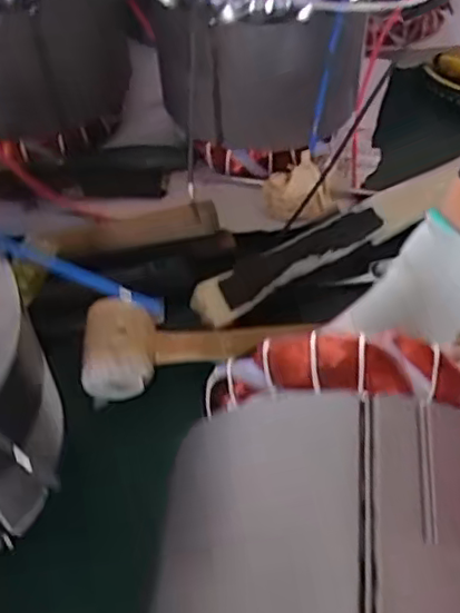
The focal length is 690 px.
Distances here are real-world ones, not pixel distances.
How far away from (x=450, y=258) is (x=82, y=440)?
0.24m

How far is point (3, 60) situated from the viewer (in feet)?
1.60

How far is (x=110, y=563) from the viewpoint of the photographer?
1.297ft

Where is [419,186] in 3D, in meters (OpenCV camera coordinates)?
(0.138, -0.087, 0.493)

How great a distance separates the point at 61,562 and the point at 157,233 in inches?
8.70

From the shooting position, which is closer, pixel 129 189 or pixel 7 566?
pixel 7 566

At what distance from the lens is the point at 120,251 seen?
48.0 cm

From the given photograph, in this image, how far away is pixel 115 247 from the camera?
479 mm

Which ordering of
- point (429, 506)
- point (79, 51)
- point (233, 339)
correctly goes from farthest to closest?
point (79, 51)
point (233, 339)
point (429, 506)

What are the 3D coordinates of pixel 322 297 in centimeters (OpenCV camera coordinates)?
(6.4, -0.6, 46.8)

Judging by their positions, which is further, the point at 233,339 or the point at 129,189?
the point at 129,189

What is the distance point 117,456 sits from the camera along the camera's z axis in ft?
1.38

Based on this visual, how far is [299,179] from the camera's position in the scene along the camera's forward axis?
501 millimetres

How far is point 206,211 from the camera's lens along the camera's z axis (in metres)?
0.49

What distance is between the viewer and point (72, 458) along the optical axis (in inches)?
16.24

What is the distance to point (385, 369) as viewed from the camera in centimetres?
28.1

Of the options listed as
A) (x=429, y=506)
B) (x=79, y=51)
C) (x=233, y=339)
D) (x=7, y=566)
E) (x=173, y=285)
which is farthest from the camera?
(x=79, y=51)

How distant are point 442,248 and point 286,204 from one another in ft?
0.60

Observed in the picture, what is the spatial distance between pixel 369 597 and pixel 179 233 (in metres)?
0.32

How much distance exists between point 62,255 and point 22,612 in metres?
0.22

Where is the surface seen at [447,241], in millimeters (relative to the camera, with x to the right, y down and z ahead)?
(111, -33, 344)

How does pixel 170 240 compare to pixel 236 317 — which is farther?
pixel 170 240

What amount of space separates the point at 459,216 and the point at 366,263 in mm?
147
